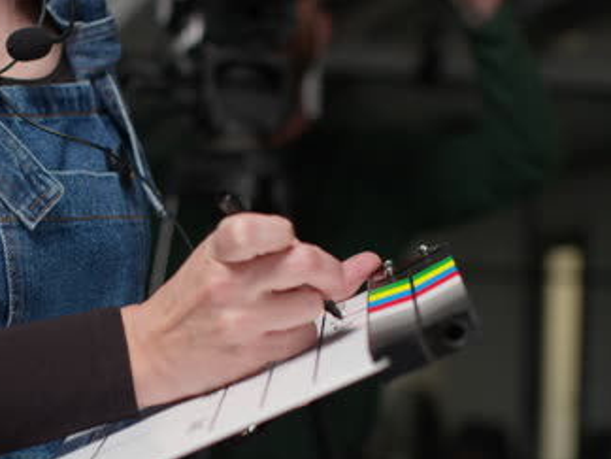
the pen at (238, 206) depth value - 86.0 cm
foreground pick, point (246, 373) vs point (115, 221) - point (246, 373)
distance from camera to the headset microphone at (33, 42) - 99.4 cm
